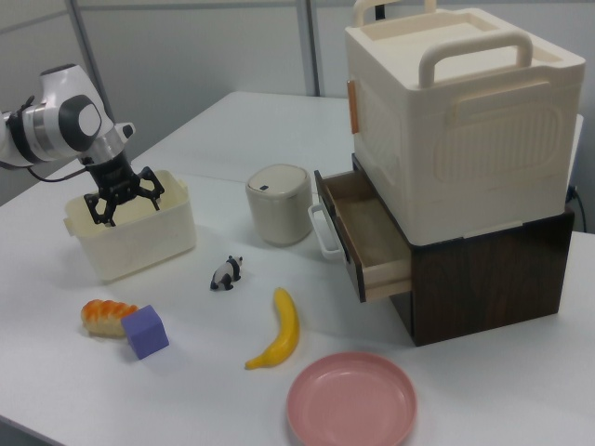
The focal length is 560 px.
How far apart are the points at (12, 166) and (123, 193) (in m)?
0.218
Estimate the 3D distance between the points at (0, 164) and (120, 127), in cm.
22.9
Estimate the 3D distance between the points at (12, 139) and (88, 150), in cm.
13.9
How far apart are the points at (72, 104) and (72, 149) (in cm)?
7.5
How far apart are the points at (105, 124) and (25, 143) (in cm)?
15.5
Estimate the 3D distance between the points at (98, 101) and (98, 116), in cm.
4.7
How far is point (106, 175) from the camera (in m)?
1.084
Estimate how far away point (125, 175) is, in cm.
110.4
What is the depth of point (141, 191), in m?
1.150
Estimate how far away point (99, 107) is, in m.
1.032
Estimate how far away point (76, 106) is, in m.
0.948
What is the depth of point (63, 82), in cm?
96.8
